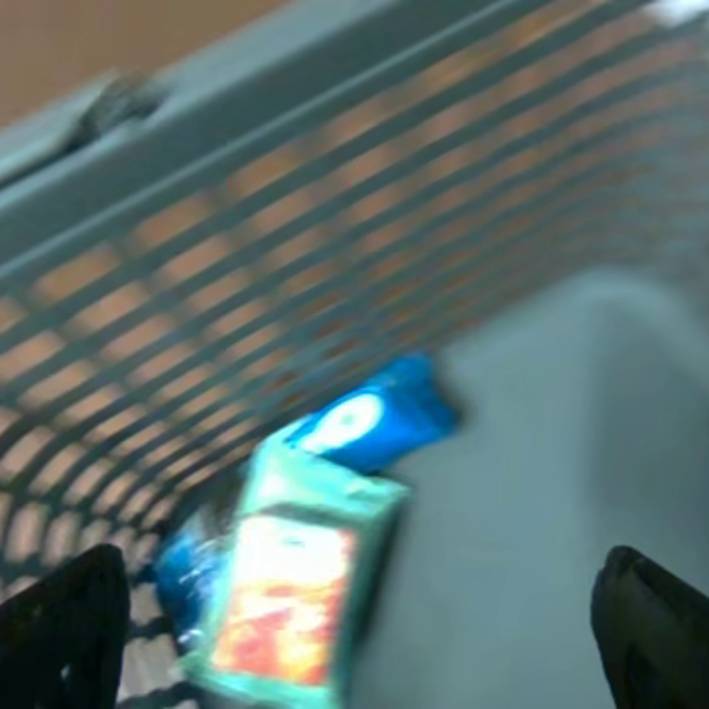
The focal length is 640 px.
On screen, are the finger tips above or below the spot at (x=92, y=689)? above
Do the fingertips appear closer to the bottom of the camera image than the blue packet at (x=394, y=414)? yes
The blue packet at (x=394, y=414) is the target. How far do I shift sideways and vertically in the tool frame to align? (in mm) right: 20 millimeters / down: 113 millimeters
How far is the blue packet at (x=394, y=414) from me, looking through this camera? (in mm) ~352 millimeters
